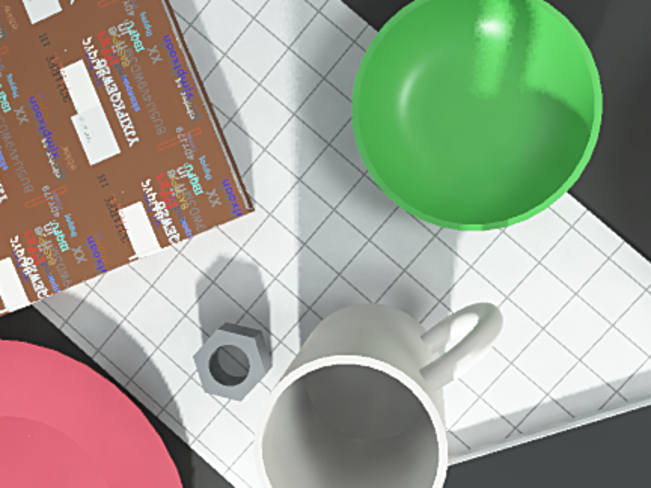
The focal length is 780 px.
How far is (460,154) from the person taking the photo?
366mm

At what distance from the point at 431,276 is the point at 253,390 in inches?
4.19

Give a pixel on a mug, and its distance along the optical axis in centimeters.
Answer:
(366, 422), 38.5 centimeters

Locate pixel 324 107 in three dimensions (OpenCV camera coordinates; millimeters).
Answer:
(0, -66, 376)

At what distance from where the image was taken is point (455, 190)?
363 millimetres

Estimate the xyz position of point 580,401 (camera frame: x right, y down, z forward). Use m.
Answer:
(0.122, 0.075, 0.374)

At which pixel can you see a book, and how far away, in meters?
(47, 128), 0.378 meters

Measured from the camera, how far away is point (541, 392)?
37.6 cm

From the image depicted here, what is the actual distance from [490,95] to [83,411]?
0.833 ft

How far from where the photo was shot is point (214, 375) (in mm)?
382

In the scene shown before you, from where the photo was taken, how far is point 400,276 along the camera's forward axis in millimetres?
379

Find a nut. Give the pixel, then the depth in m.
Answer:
(213, 369), 0.384 m

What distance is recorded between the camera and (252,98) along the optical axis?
38.0 cm

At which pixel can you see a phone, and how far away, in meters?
[564,470], 0.370 meters

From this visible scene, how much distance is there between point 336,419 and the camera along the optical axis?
387 mm

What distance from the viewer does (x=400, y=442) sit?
37.2 centimetres

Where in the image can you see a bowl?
(476, 107)

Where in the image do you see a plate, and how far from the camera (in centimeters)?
(2, 469), 41.3 centimeters
